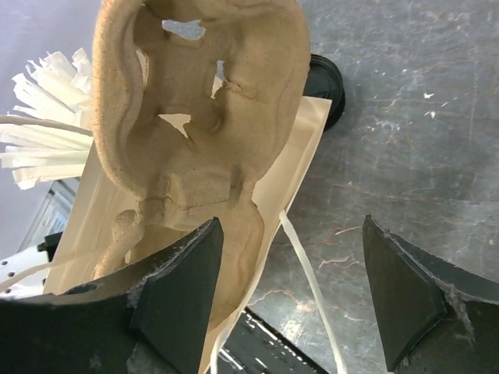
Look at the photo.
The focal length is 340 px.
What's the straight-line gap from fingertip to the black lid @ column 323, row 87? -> 0.306 m in a straight line.
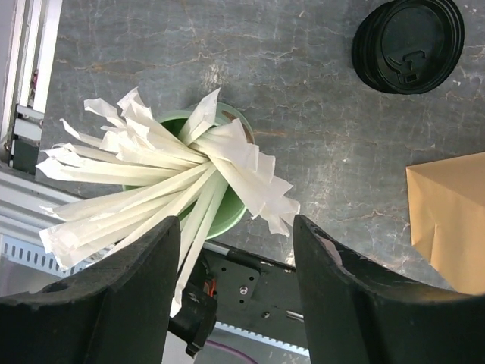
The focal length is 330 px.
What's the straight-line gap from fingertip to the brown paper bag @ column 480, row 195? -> 0.253 m in a straight line.
